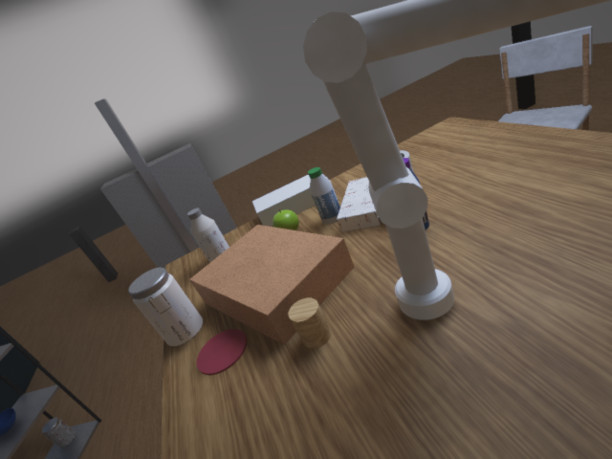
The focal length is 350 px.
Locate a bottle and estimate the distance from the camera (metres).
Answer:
(323, 196), 0.795 metres

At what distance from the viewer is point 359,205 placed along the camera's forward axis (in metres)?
0.779

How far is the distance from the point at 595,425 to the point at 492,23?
386 mm

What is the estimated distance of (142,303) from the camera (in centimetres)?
60.0

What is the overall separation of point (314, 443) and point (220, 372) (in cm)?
20.9

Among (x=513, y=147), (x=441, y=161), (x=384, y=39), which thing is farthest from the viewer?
(x=441, y=161)

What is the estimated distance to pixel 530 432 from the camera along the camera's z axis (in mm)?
341

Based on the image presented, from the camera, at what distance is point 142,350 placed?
2346mm

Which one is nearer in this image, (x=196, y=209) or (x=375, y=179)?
(x=375, y=179)

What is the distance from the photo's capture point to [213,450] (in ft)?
1.475

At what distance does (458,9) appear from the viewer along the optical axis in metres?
0.327

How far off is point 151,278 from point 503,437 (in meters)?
0.548

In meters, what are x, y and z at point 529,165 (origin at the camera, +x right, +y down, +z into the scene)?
(0.457, -0.130, 0.726)

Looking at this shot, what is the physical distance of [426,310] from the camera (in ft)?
1.585

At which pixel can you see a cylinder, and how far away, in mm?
(310, 323), 506 mm

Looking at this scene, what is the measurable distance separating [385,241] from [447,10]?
1.405 ft

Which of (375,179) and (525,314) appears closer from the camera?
(375,179)

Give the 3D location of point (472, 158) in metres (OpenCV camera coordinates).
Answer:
(0.396, -0.169, 0.843)

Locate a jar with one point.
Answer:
(165,306)

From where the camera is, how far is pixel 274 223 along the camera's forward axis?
0.835 metres
